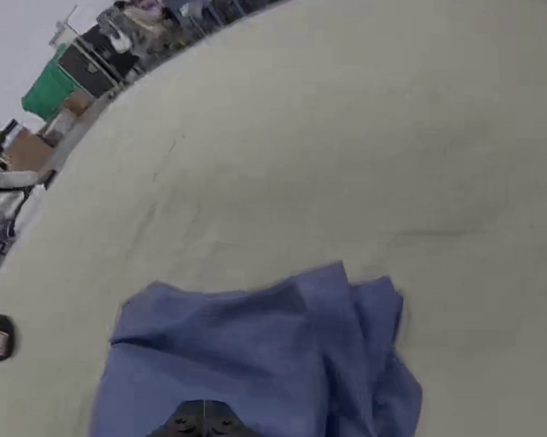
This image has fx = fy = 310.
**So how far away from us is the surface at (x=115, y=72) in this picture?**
176 in

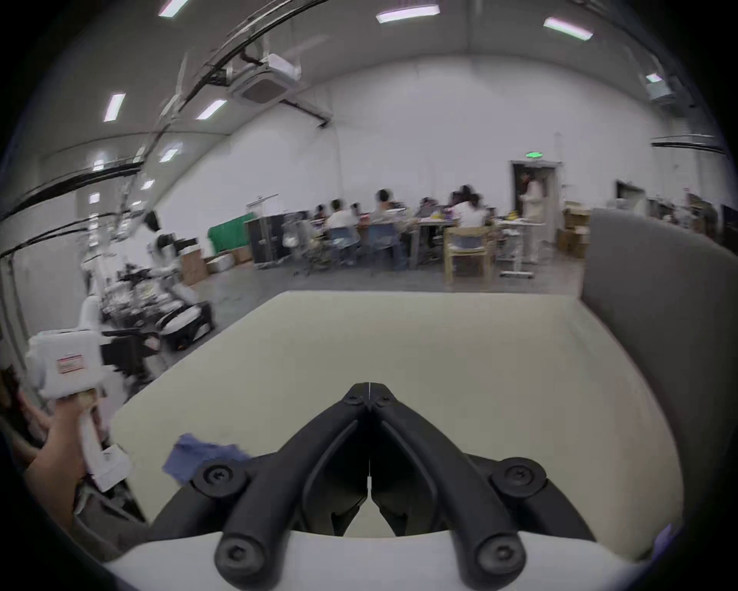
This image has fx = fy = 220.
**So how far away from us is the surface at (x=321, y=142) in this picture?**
211 in

